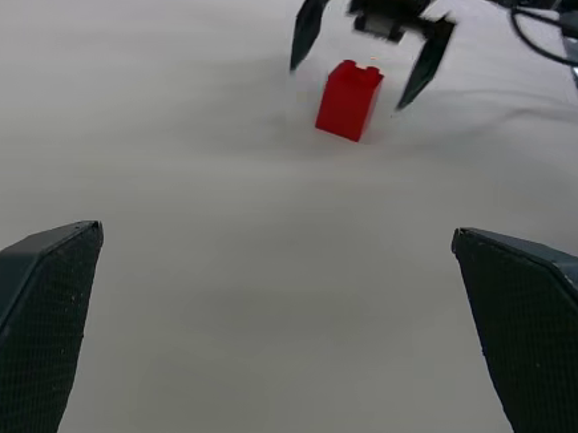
How far back from the lens is the surface at (x=542, y=396)? Answer: Roughly 0.076 metres
How far back from the lens is the surface at (x=3, y=323)? Answer: Roughly 0.060 metres
How far back from the lens is the surface at (x=5, y=306)? Answer: Roughly 0.063 metres
How far back from the lens is the surface at (x=47, y=322)? Answer: Roughly 0.071 metres
How far back from the lens is the surface at (x=15, y=353)? Answer: Roughly 0.062 metres
How far back from the lens is the surface at (x=568, y=315)? Answer: Roughly 0.072 metres
From this vantage point, how far off is the surface at (x=64, y=403)? Answer: Roughly 0.080 metres
Kindly provide the distance between the surface at (x=47, y=322) and the surface at (x=5, y=306). Answer: Roughly 0.010 metres
